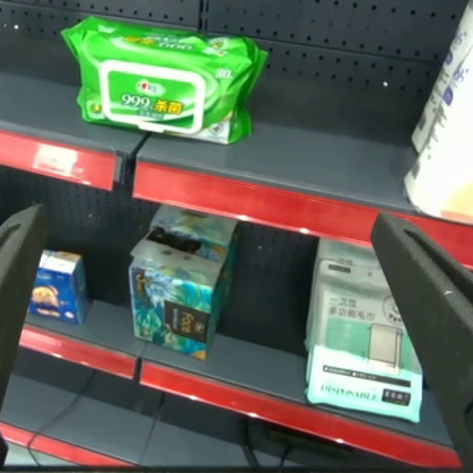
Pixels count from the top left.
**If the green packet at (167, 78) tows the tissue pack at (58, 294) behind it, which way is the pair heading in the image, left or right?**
Right.

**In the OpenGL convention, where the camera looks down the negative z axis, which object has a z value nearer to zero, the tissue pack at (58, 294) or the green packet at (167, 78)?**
The green packet.

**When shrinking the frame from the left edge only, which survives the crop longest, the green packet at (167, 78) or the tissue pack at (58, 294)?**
The green packet.

